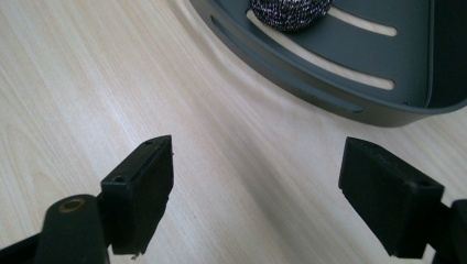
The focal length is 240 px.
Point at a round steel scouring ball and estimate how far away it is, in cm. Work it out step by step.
Position in the image: (289, 14)
Edge pixels: (256, 15), (323, 15)
Span in pixels = 323 - 256 = 67 px
Physical span: about 4.5 cm
Depth = focal length * physical span / span in pixels = 240 * 4.5 / 67 = 16.1 cm
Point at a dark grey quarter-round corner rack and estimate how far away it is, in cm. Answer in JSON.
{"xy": [417, 57], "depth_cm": 16.9}
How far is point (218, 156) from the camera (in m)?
0.168
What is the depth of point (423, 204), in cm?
6.3
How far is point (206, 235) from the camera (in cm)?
16.1
